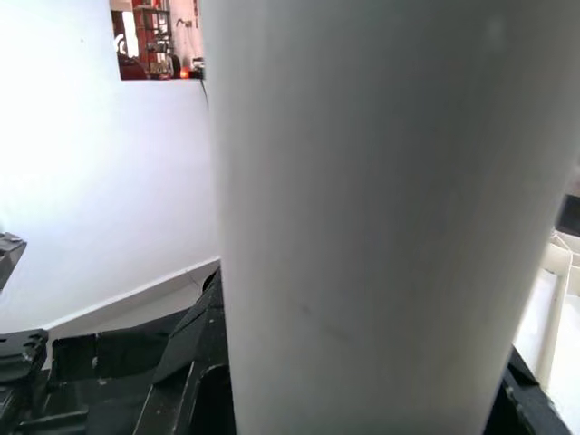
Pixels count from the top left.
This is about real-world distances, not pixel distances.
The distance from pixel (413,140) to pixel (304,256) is 2.0 cm.
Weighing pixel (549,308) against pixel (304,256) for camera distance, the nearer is pixel (304,256).
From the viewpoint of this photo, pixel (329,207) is 4.6 cm away.
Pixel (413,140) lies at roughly 4.2 cm from the camera.
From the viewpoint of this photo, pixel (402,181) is 4.4 cm away.
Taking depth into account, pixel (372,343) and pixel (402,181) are 2.4 cm apart.
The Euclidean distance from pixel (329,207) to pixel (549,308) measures 42.7 cm.
